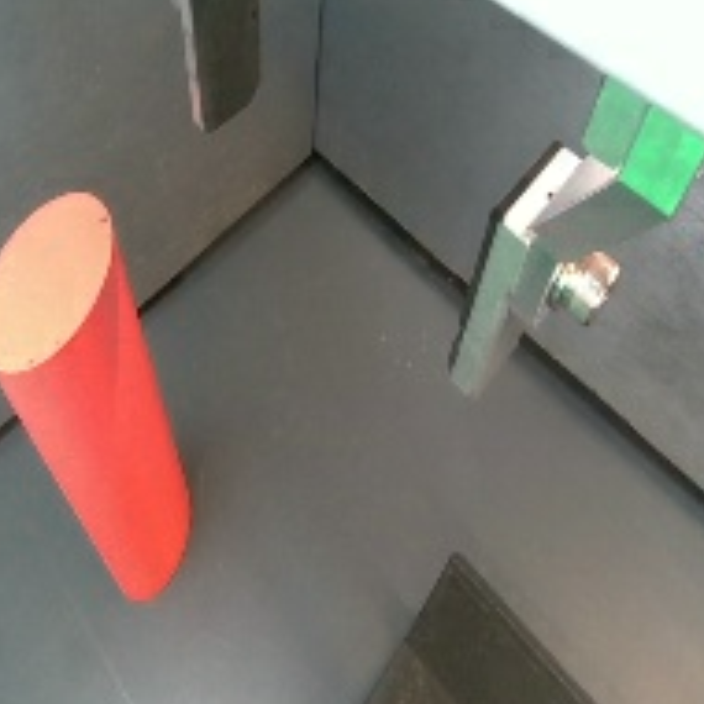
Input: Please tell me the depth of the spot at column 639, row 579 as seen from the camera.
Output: 29.6cm
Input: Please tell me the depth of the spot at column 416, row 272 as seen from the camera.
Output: 37.4cm
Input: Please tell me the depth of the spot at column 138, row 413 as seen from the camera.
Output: 20.4cm
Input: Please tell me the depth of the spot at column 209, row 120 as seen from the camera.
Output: 15.3cm
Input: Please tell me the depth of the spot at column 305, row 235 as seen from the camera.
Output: 38.2cm
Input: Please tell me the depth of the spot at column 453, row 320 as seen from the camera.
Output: 35.9cm
